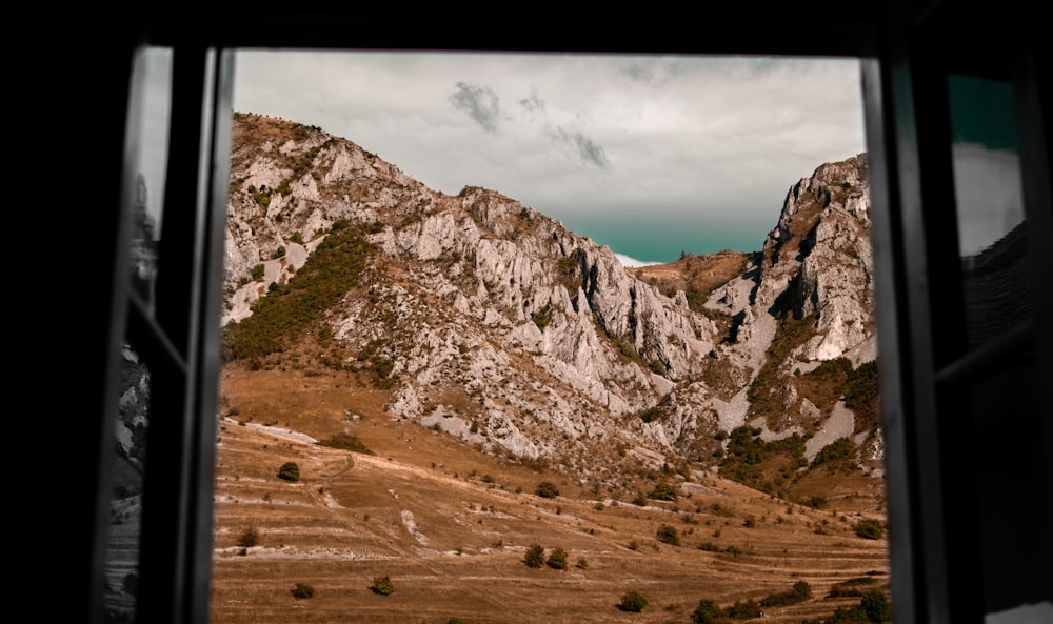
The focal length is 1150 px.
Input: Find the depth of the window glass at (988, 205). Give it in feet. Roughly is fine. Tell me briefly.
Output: Around 6 ft.
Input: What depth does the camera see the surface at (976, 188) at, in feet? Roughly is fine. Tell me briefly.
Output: Somewhere near 6 ft.
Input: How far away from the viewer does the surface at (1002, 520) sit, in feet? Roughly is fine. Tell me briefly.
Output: Approximately 6 ft.
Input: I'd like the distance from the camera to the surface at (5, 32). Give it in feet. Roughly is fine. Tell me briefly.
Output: About 5 ft from the camera.
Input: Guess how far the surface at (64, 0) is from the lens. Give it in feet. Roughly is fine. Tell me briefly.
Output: Roughly 5 ft from the viewpoint.
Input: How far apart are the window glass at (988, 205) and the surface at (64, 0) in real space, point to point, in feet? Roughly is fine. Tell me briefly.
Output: Looks like 5 ft.
